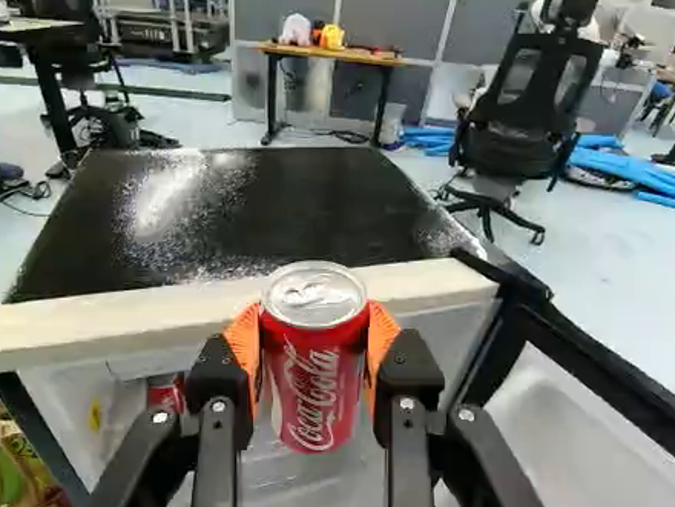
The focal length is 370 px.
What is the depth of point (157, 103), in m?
3.645
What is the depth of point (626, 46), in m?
2.041
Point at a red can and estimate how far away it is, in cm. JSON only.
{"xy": [315, 301], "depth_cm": 18.3}
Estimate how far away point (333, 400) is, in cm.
19.7
